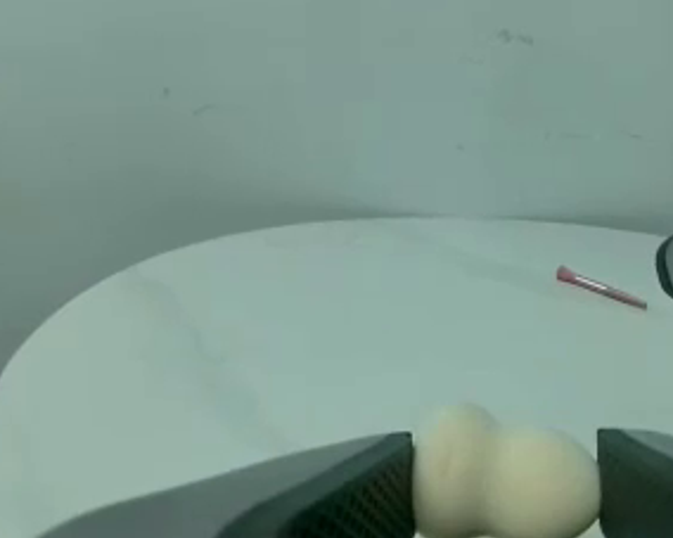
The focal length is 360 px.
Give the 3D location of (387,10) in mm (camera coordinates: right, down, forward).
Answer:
(47, -395, 488)

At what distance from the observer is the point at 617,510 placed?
0.246 feet

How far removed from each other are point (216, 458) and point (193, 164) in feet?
1.79

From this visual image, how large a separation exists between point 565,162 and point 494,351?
44.6 cm

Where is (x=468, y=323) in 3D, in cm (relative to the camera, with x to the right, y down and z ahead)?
(11.7, 5.2, 31.2)

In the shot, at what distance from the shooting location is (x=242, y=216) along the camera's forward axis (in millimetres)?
671

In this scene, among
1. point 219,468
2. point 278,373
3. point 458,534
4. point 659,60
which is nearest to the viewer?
point 458,534

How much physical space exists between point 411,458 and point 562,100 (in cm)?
61.2

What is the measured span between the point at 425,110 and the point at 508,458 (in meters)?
0.55

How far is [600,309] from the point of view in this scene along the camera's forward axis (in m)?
0.29

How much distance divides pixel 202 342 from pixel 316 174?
36.5cm

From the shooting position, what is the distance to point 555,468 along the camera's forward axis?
3.46 inches

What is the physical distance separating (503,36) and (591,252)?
0.38m

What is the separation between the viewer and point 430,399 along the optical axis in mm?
238

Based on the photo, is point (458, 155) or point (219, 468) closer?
point (219, 468)

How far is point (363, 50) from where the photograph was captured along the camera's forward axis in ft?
1.71

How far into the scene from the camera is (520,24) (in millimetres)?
447

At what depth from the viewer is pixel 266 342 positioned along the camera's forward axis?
0.33 metres

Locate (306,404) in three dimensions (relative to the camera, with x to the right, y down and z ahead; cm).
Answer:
(-2.4, 9.2, 25.4)

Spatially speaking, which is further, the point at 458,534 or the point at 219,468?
the point at 219,468

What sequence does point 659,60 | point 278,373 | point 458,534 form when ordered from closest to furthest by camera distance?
point 458,534, point 278,373, point 659,60

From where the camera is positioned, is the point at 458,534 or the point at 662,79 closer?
the point at 458,534

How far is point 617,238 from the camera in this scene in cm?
46.9
